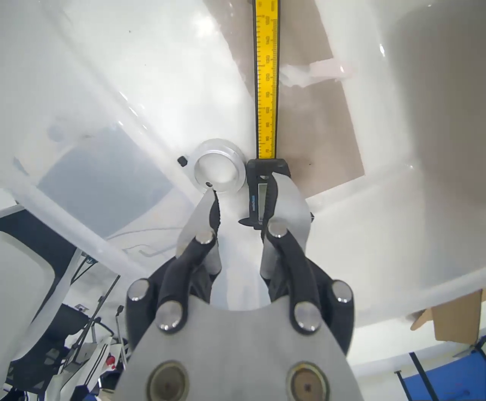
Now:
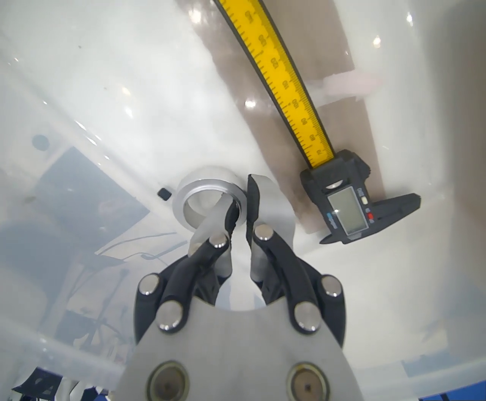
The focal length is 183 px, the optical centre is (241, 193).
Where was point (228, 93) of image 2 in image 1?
[238, 75]
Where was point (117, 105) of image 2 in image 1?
[153, 82]
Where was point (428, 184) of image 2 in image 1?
[398, 157]
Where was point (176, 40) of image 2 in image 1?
[202, 35]
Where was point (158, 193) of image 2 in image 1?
[178, 160]
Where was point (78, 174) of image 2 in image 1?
[114, 141]
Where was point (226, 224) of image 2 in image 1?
moved
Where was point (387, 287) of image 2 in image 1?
[375, 261]
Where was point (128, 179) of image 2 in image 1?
[154, 146]
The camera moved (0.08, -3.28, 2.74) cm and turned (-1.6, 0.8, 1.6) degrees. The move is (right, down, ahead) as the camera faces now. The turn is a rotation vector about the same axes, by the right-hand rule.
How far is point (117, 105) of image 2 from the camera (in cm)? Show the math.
Match in image 1: (153, 82)
Lens distortion: too large to triangulate
Estimated depth ≈ 9.5 cm
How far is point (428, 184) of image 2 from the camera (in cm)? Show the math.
Match in image 1: (398, 157)
Lens distortion: too large to triangulate
Estimated depth ≈ 11.7 cm
